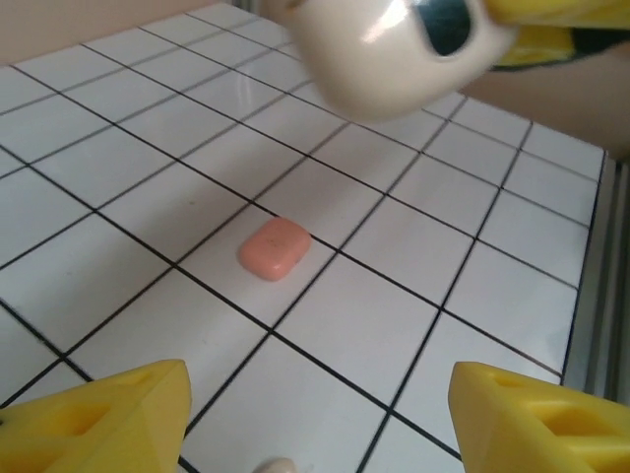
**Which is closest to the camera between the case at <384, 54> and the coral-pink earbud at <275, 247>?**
case

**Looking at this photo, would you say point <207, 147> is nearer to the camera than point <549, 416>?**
no

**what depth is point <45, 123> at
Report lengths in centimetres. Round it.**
43

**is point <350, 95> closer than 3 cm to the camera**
no

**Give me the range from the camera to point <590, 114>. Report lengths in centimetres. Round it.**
57

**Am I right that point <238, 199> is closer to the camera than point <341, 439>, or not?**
no

